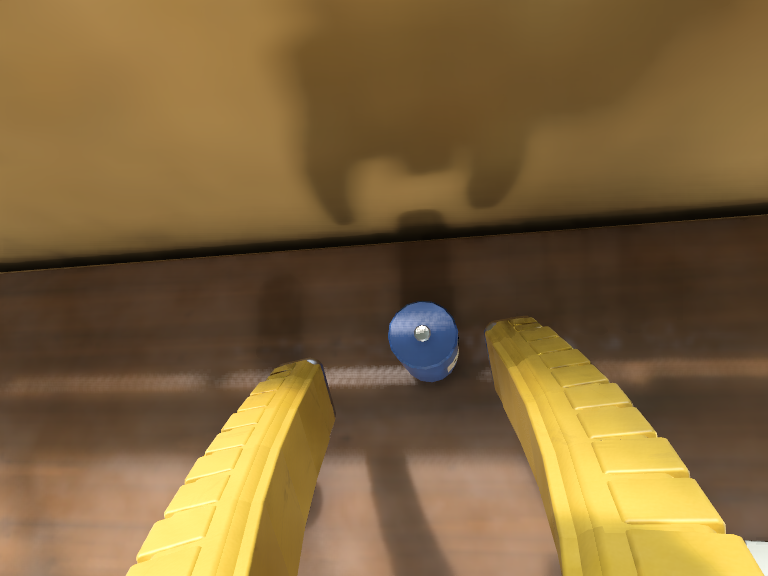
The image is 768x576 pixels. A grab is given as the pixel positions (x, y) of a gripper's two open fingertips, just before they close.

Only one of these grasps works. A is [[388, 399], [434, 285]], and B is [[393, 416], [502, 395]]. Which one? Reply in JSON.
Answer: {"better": "A", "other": "slips"}

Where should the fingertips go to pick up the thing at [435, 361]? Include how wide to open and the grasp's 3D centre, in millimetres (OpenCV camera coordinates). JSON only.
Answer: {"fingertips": [[377, 362], [476, 329]], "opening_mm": 55, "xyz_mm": [23, 31, 219]}

